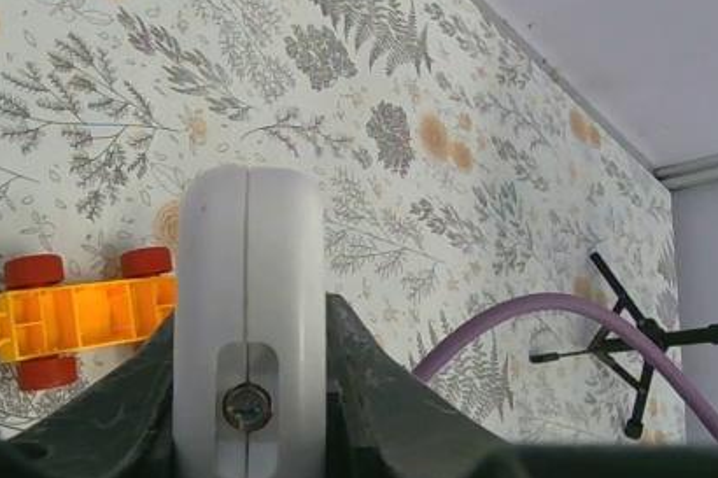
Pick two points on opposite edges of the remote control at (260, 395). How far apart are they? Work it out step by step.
Physical size ≈ 1.7 cm
Edges: (174, 395), (324, 395)
Size in pixels = 324 - 174 = 150 px
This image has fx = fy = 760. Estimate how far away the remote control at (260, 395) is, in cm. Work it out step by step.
Depth = focal length · physical size / size in pixels = 760 · 1.7 / 150 = 8.6 cm
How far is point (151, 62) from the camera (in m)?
0.458
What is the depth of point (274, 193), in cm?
9.0
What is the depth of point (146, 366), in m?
0.108
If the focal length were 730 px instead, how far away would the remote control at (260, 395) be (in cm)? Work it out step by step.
Depth = focal length · physical size / size in pixels = 730 · 1.7 / 150 = 8.3 cm
